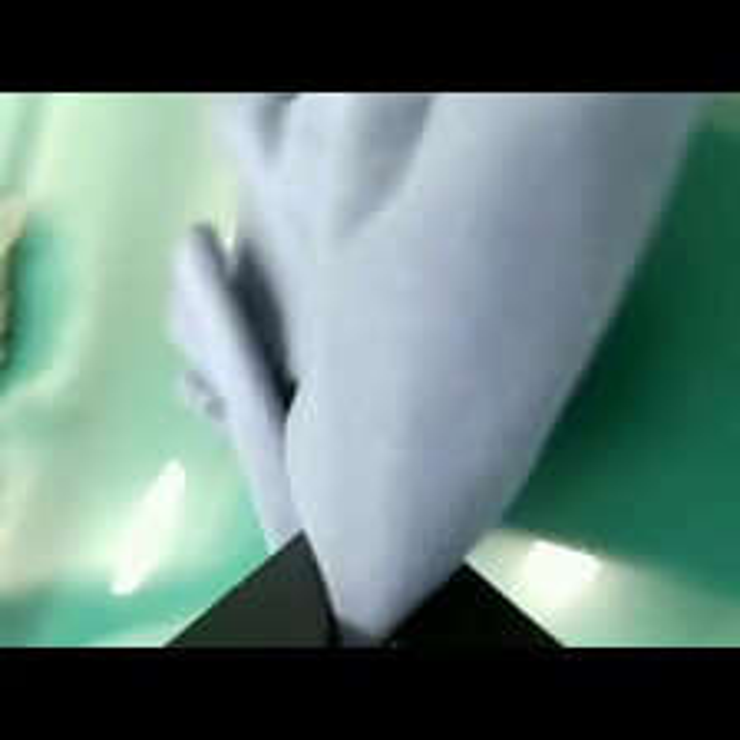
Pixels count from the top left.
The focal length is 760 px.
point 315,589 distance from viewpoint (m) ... 0.125
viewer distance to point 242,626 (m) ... 0.110
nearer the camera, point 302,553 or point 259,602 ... point 259,602
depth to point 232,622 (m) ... 0.112
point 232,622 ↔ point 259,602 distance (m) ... 0.007
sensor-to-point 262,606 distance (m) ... 0.117
